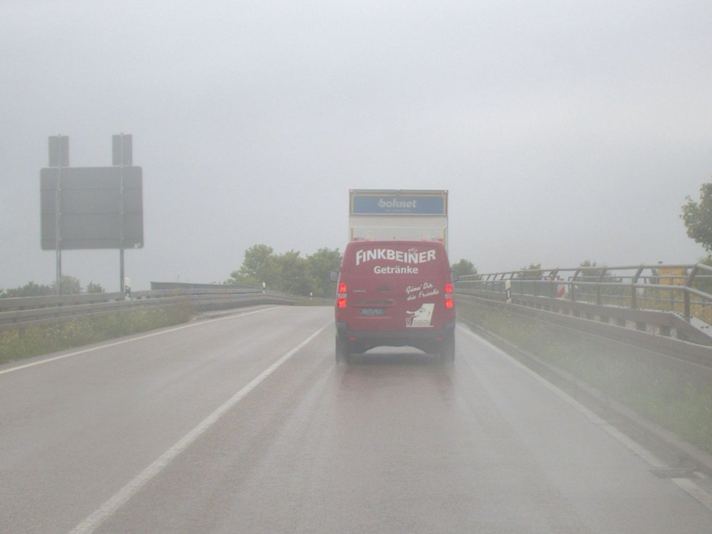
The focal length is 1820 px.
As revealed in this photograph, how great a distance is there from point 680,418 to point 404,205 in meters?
30.5

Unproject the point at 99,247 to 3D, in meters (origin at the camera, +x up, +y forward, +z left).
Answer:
(0.56, 53.51, 7.53)

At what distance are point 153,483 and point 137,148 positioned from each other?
41661 millimetres

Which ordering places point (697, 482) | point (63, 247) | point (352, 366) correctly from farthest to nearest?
1. point (63, 247)
2. point (352, 366)
3. point (697, 482)

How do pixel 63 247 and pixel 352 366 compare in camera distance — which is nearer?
pixel 352 366

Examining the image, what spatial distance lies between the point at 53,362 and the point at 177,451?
12.8 metres

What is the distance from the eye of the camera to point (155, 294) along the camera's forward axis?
49.3m

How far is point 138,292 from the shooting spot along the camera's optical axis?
4535 centimetres

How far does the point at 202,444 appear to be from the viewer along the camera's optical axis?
15.0 metres

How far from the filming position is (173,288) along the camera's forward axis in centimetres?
5181

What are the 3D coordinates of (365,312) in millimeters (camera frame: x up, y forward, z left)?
(-675, 26965, -138)

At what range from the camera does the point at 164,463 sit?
44.9ft

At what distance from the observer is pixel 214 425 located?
54.2 ft

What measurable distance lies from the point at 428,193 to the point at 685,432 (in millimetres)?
30441

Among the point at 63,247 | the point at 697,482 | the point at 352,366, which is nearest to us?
the point at 697,482

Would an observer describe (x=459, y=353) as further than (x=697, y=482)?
Yes

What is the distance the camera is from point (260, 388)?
70.4ft

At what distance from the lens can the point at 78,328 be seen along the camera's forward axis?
114ft

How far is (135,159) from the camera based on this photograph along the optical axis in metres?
53.6

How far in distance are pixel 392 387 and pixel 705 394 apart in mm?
5601

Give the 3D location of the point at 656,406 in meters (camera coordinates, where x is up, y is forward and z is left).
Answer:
(-1.28, 16.74, -2.77)

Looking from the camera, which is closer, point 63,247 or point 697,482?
point 697,482

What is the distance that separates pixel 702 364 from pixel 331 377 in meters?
7.50
